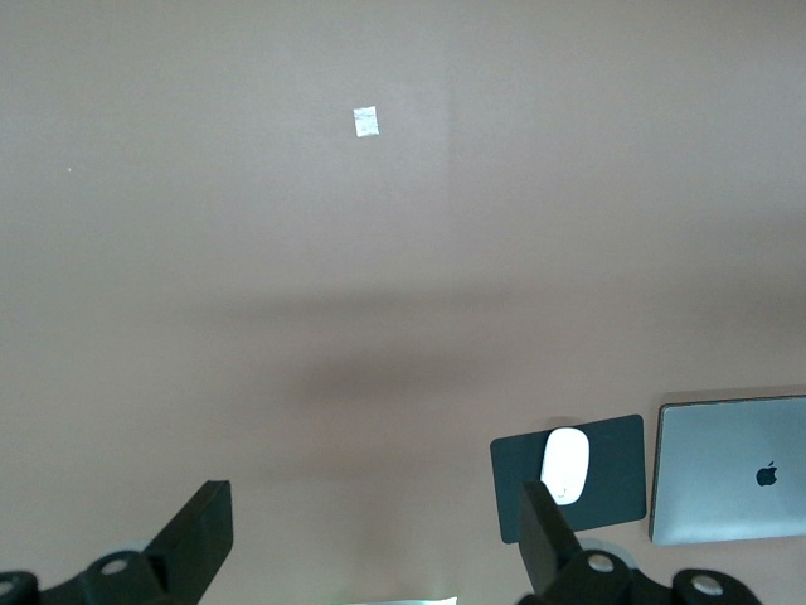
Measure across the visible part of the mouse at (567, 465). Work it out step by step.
Real span ≈ 5.9 cm
Endpoints: (543, 462), (587, 469)
Apparent span = sqrt((587 - 543)^2 + (469 - 462)^2) = 45 px
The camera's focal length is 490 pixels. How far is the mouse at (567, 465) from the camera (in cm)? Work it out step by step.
Distance = focal length * real span / apparent span = 490 * 5.9 / 45 = 64.2 cm
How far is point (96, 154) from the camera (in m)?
0.532
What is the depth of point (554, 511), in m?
0.128
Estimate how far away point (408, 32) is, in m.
0.520
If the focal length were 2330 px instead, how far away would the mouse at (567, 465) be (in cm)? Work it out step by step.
Distance = focal length * real span / apparent span = 2330 * 5.9 / 45 = 305.5 cm
